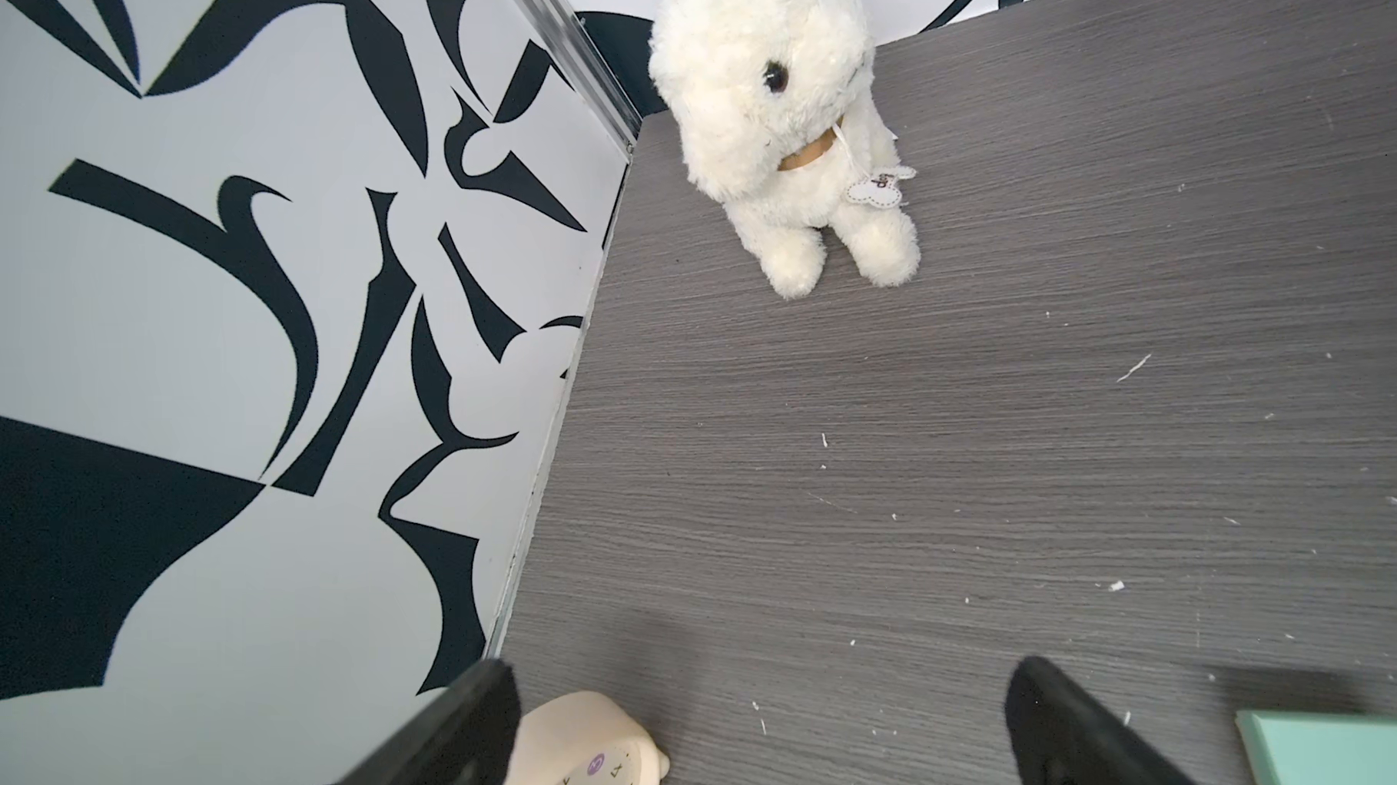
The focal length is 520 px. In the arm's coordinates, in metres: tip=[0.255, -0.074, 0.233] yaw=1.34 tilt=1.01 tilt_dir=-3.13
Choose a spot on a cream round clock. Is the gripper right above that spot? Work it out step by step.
Cream round clock: pixel (586, 768)
Where the gripper would land: (901, 692)
Offset right in the picture: about -0.147 m
Offset up in the picture: about -0.030 m
Picture right, in the arm's axes = (cos(yaw), sin(yaw)) = (cos(1.34), sin(1.34)) = (0.229, 0.973)
Picture up, in the arm's axes = (-sin(yaw), cos(yaw)) = (-0.973, 0.229)
Move = offset right * picture right + offset up * picture up = -0.147 * (0.229, 0.973) + (-0.030) * (-0.973, 0.229) = (-0.004, -0.150) m
Target = tip + move = (0.255, -0.074) + (-0.004, -0.150) = (0.251, -0.224) m
Length of the move = sqrt((-0.004)^2 + (-0.150)^2) = 0.150 m
Lined up (within 0.02 m)? 0.150 >= 0.02, so no
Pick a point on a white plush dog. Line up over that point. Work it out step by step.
White plush dog: pixel (761, 38)
Where the gripper would land: (901, 692)
Offset right in the picture: about -0.007 m
Offset up in the picture: about 0.258 m
Picture right, in the arm's axes = (cos(yaw), sin(yaw)) = (cos(1.34), sin(1.34)) = (0.229, 0.973)
Picture up, in the arm's axes = (-sin(yaw), cos(yaw)) = (-0.973, 0.229)
Move = offset right * picture right + offset up * picture up = -0.007 * (0.229, 0.973) + 0.258 * (-0.973, 0.229) = (-0.253, 0.052) m
Target = tip + move = (0.255, -0.074) + (-0.253, 0.052) = (0.002, -0.022) m
Length of the move = sqrt((-0.253)^2 + 0.052^2) = 0.258 m
Lined up already (within 0.02 m)? 0.258 >= 0.02, so no
